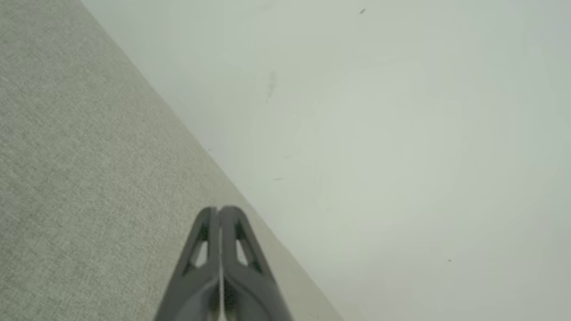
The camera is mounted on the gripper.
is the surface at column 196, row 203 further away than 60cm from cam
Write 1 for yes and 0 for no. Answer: 0
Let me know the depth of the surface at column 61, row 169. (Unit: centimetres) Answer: 19.1cm
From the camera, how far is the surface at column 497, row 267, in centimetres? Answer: 90.6cm
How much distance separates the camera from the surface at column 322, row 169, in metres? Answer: 0.713m
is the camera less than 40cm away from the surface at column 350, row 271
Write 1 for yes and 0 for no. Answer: 0
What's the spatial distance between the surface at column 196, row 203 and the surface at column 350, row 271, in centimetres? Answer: 61.4cm
